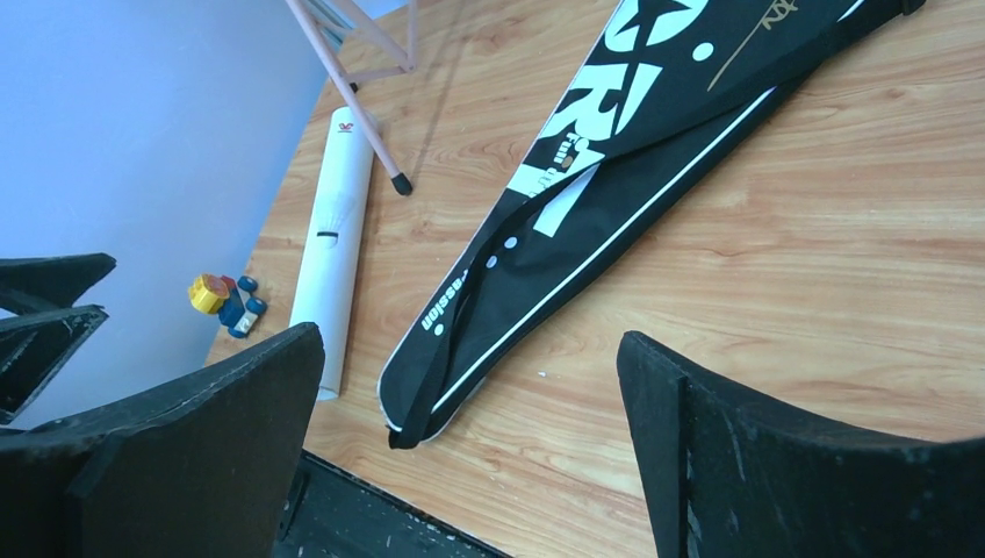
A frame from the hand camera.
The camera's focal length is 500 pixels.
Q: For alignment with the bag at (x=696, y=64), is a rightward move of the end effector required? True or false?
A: true
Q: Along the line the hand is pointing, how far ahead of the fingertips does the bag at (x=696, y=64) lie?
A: About 304 mm along the axis.
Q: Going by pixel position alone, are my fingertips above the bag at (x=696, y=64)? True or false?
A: False.
